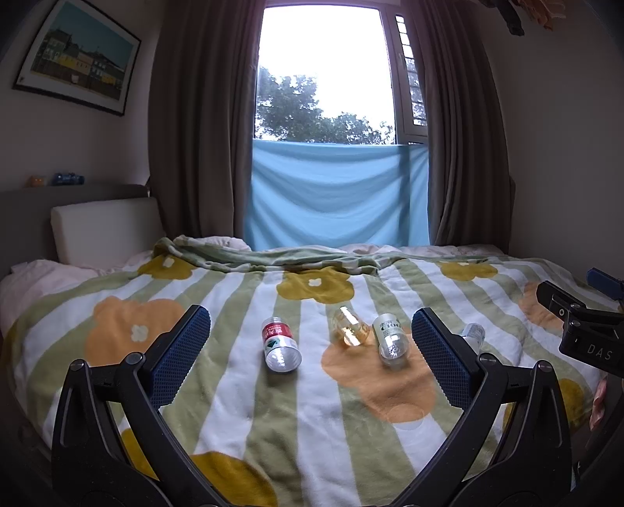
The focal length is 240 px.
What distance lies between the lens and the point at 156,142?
1041 millimetres

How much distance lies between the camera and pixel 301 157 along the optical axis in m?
1.289

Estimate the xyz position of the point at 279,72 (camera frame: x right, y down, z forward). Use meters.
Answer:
(-0.198, -1.018, 1.200)

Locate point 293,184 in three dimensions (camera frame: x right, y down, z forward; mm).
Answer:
(-105, -305, 1313)

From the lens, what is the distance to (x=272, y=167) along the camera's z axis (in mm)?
1288

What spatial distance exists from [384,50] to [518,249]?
1.529m

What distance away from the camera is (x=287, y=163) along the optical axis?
4.229ft

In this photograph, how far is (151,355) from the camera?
65mm

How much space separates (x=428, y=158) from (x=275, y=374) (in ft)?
4.311

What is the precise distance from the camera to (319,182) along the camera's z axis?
131.7 cm

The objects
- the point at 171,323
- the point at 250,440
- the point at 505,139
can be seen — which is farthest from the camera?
the point at 505,139

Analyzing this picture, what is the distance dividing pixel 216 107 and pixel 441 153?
1209mm

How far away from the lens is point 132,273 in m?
0.626

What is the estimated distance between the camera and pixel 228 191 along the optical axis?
1103 mm

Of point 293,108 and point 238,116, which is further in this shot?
point 293,108

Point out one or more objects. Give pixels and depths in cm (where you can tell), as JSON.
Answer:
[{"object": "small amber transparent cup", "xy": [351, 332]}, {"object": "red label", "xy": [277, 330], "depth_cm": 44.0}]

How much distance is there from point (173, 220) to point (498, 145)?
1.941 meters

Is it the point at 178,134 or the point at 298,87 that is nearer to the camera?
the point at 178,134
